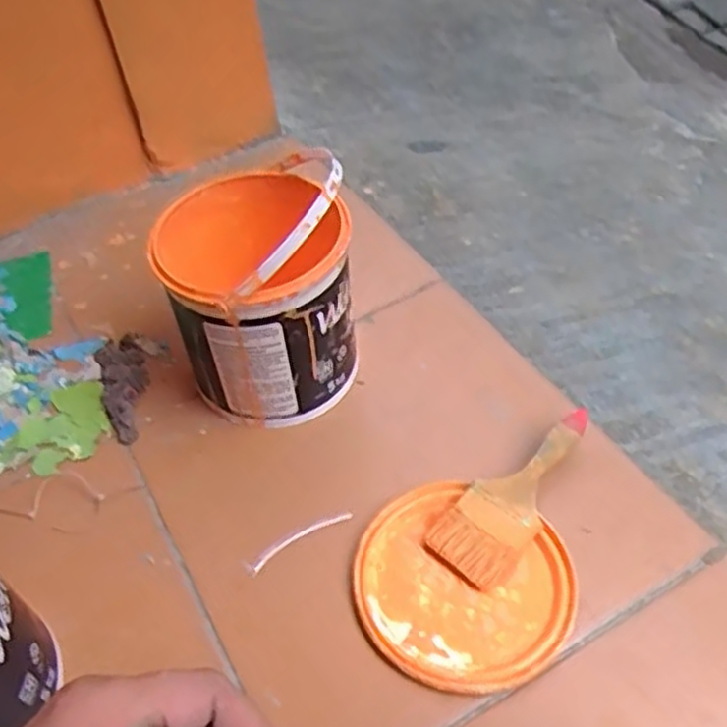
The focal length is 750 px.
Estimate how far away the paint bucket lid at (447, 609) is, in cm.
61.0
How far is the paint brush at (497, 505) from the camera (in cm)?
64.8
